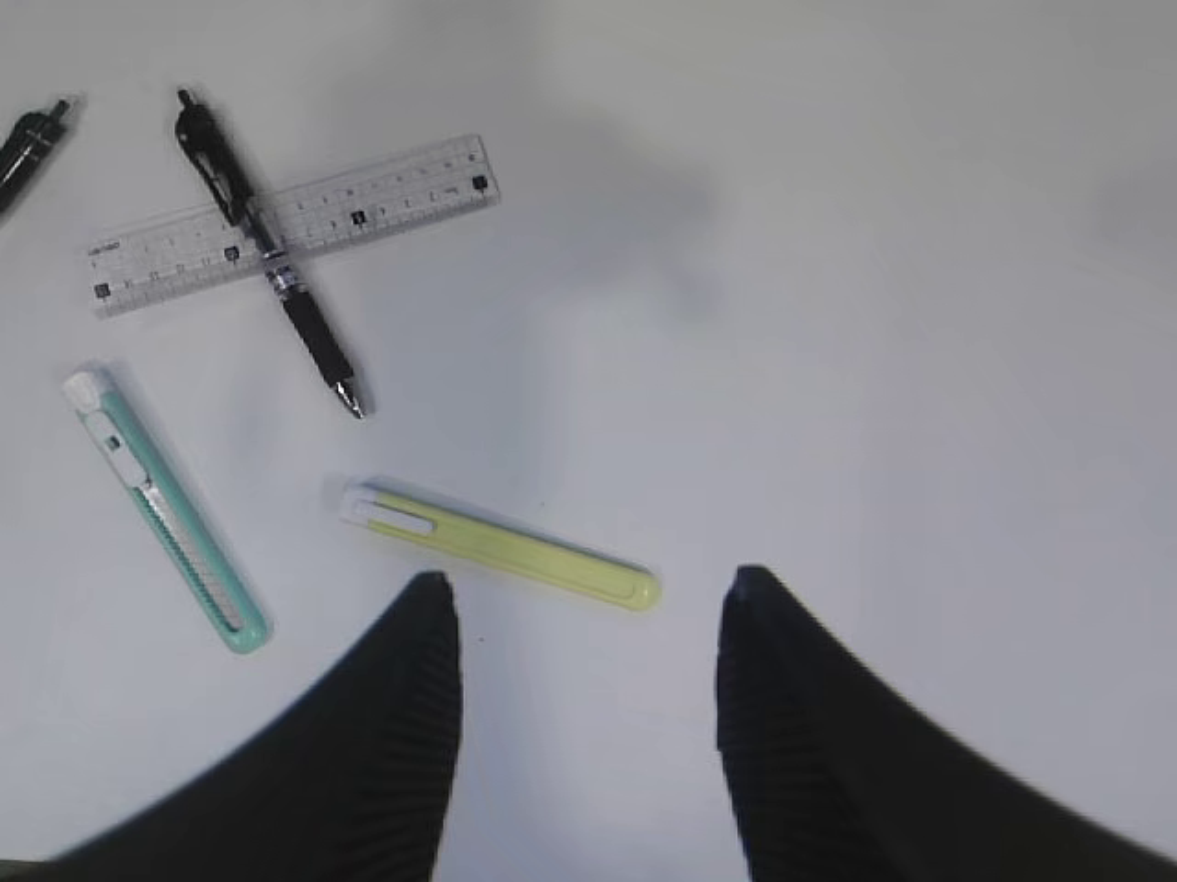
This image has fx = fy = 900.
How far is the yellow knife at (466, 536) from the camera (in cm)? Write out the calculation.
Physical size ≈ 12.9 cm
Edge pixels: (344, 500), (660, 595)
Apparent size = √((660 − 344)² + (595 − 500)²) = 330 px
Depth = focal length × physical size ÷ apparent size = 900 × 12.9 ÷ 330 = 35.2 cm
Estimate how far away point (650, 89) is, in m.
0.36
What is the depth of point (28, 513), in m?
0.37
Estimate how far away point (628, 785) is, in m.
0.36
